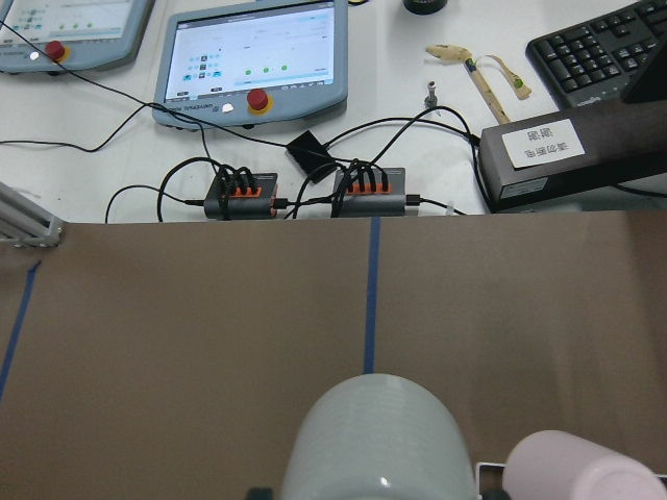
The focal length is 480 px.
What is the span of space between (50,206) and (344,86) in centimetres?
47.4

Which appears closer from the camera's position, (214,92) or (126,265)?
(126,265)

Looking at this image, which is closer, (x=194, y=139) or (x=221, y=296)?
(x=221, y=296)

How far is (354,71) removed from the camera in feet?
2.377

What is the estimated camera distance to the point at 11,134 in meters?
0.795

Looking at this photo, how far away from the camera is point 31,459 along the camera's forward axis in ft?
1.581

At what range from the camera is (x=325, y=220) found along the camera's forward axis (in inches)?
20.67

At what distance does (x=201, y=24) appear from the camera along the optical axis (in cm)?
77.6

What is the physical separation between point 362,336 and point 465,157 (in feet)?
0.998

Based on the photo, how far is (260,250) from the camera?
525 mm

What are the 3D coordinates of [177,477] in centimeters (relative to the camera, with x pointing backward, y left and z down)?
(-45.3, 14.8, 21.6)

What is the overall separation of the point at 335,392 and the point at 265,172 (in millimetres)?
516

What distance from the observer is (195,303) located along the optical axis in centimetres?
51.5

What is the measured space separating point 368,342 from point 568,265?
0.680 ft

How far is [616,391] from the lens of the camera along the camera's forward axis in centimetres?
41.9

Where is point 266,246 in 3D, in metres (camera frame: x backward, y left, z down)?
(-0.526, 0.075, -0.002)

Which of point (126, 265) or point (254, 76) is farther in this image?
point (254, 76)

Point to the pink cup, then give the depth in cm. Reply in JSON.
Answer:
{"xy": [589, 466], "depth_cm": 26.8}
